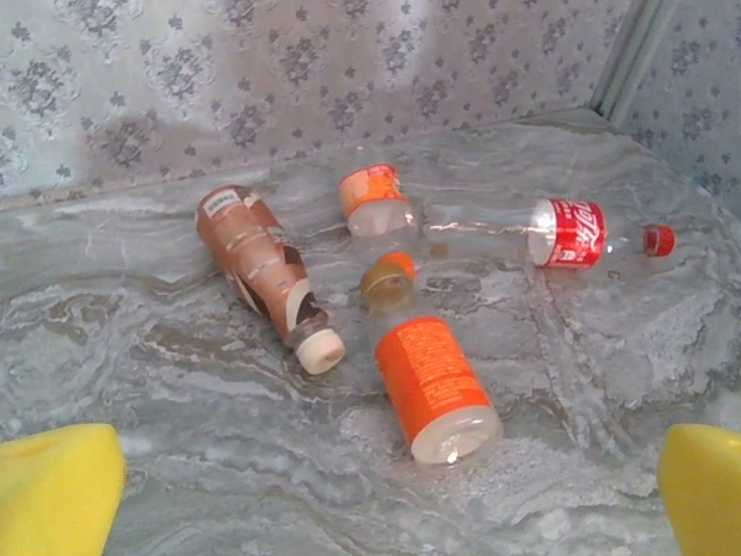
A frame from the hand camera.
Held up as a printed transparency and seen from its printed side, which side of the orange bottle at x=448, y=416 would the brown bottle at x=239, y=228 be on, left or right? left
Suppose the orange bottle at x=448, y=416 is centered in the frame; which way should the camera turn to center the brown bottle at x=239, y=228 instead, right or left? left
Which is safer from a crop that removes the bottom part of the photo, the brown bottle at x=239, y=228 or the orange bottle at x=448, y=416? the brown bottle
